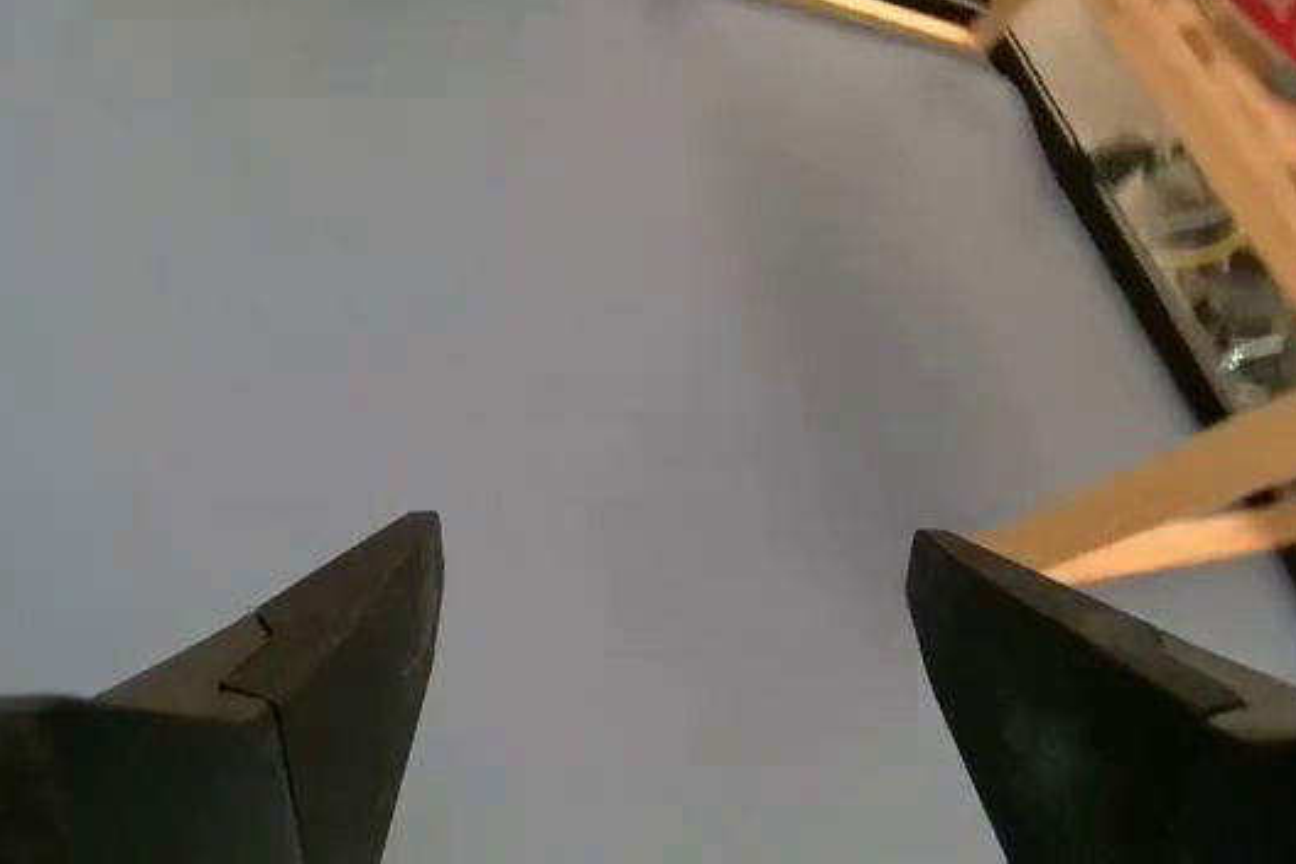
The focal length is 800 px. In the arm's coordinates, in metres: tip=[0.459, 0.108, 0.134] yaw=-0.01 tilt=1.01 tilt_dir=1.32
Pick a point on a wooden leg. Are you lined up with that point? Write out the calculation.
Wooden leg: pixel (1287, 438)
Where the gripper would land if lowered vertically: (472, 761)
Offset right in the image ≈ 0.185 m
Offset up in the image ≈ 0.071 m
Image right, in the arm's axes = (cos(yaw), sin(yaw)) = (cos(-0.01), sin(-0.01)) = (1.000, -0.010)
Image up, in the arm's axes = (-sin(yaw), cos(yaw)) = (0.010, 1.000)
Move = offset right * image right + offset up * image up = 0.185 * (1.000, -0.010) + 0.071 * (0.010, 1.000) = (0.186, 0.069) m
Target = tip + move = (0.459, 0.108) + (0.186, 0.069) = (0.645, 0.177) m
Length of the move = sqrt(0.186^2 + 0.069^2) = 0.198 m
Lined up (within 0.02 m)? 0.198 >= 0.02, so no
